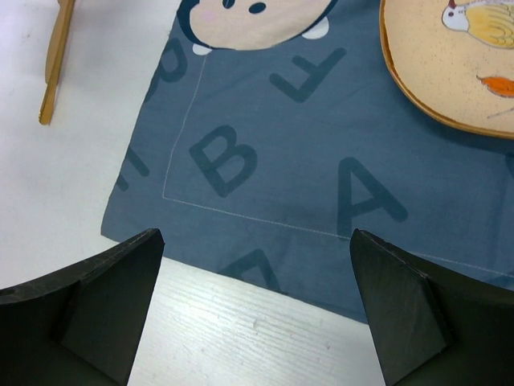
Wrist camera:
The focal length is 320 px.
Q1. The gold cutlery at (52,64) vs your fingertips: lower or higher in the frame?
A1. higher

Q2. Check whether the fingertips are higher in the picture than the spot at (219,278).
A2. yes

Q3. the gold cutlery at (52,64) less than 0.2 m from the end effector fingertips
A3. no

